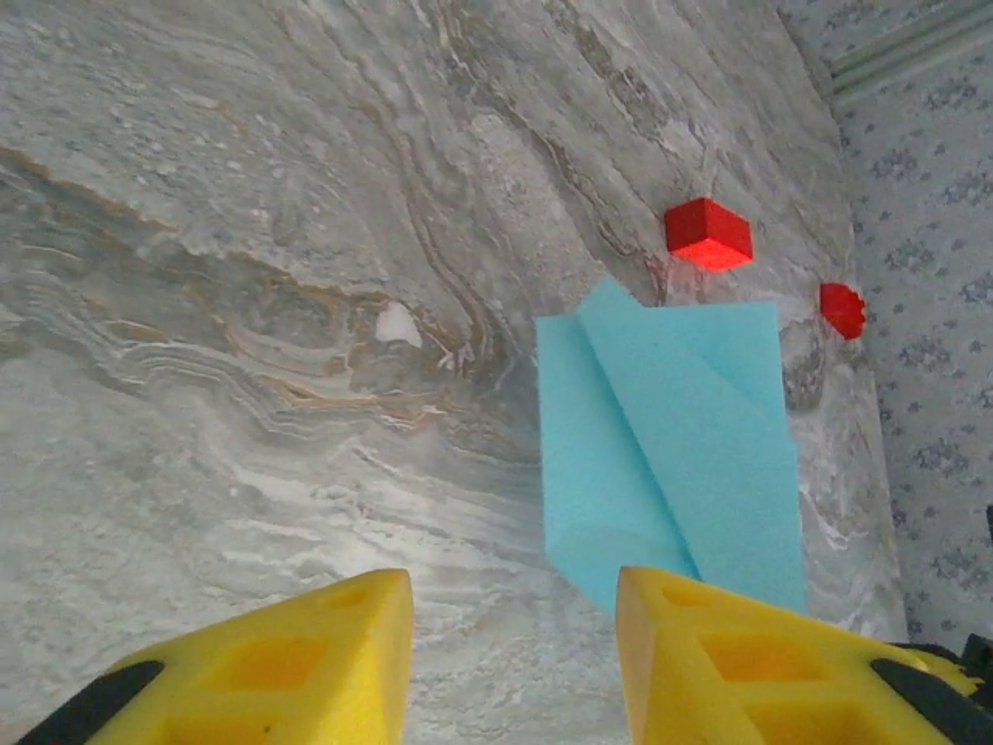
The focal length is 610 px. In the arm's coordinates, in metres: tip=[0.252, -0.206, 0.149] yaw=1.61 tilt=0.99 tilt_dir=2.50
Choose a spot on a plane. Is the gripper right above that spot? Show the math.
Plane: pixel (667, 450)
Going straight down, the gripper lands at: (216, 567)
Error right in the picture ≈ 0.135 m
Error up in the picture ≈ 0.041 m
Picture right, in the arm's axes = (cos(yaw), sin(yaw)) = (cos(1.61), sin(1.61)) = (-0.039, 0.999)
Picture up, in the arm's axes = (-sin(yaw), cos(yaw)) = (-0.999, -0.039)
Move = error right × picture right + error up × picture up = 0.135 × (-0.039, 0.999) + 0.041 × (-0.999, -0.039) = (-0.046, 0.133) m
New position = tip + move = (0.252, -0.206) + (-0.046, 0.133) = (0.206, -0.073) m
Distance to move = √((-0.046)² + 0.133²) = 0.141 m
Lined up (within 0.02 m)? 0.141 ≥ 0.02, so no
